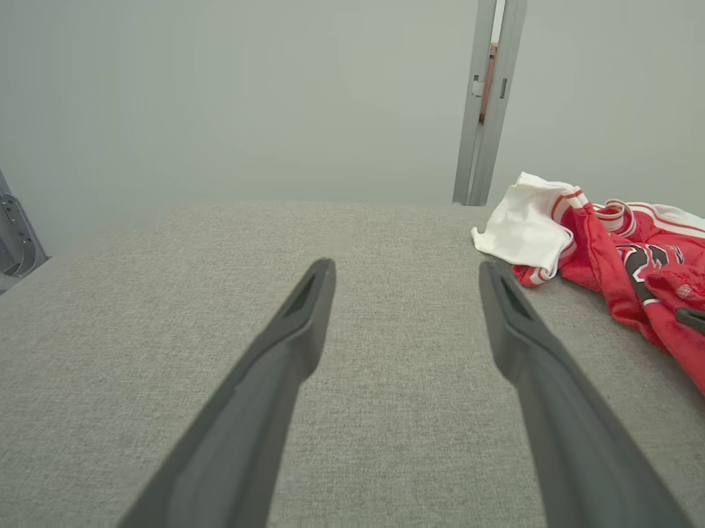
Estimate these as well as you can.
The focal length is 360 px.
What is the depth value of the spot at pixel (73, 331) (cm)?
~28.4 centimetres
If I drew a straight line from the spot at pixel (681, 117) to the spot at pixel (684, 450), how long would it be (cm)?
~76.4 centimetres
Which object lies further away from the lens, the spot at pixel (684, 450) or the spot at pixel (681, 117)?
the spot at pixel (681, 117)
